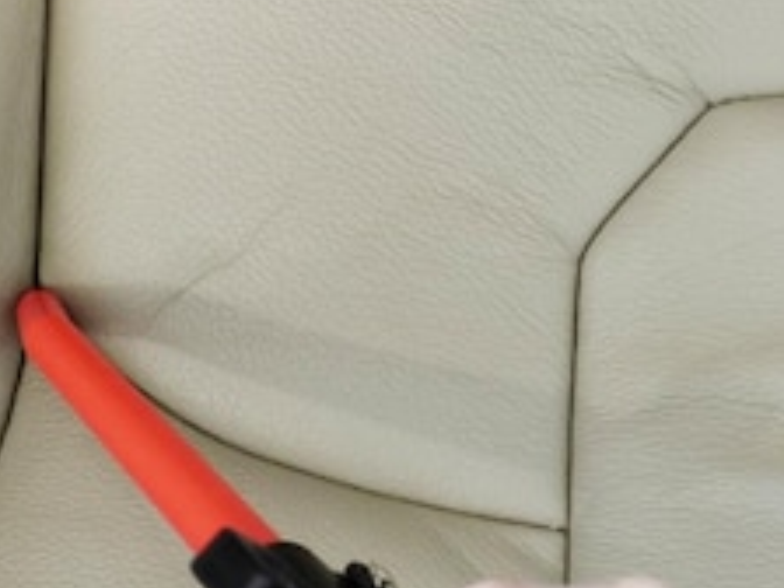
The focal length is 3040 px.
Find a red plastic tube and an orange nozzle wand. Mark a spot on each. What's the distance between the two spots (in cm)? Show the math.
Red plastic tube: at (134, 428), depth ≈ 65.2 cm
Orange nozzle wand: at (239, 551), depth ≈ 59.0 cm
Difference in the image plane ≈ 3.4 cm
Depth difference = 65.2 - 59.0 = 6.2 cm
Total distance = √(difference in the image plane² + depth difference²) = √(3.4² + 6.2²) = 7.1 cm
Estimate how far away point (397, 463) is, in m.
0.68
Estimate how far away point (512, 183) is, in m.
0.68
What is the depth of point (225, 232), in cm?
67.7
